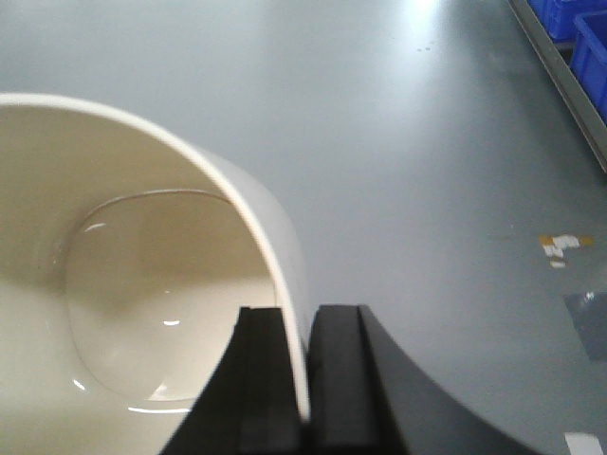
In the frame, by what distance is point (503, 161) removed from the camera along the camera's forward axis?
58.16 inches

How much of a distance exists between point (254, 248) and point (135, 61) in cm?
203.4

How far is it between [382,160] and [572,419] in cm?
85.3

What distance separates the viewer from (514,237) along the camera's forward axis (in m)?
1.30

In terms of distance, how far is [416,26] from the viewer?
6.594 ft

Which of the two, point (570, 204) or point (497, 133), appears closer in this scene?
point (570, 204)

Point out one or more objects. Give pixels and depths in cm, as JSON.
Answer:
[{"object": "white bin", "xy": [142, 264], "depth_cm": 17.5}]

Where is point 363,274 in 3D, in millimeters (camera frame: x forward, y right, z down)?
(1249, 162, 167)

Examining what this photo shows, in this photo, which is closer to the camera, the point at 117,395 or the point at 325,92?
the point at 117,395

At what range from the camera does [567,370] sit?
1.07 m

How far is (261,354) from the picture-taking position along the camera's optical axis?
91mm

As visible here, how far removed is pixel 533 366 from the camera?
3.544 ft

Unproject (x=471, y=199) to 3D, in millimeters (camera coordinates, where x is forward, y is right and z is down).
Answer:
(1390, 498, -37)

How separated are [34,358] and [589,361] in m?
1.22

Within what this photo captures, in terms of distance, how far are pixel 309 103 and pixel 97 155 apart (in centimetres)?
162.8

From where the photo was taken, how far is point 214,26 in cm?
212.2

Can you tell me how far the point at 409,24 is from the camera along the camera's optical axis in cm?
202.5

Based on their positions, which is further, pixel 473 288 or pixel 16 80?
pixel 16 80
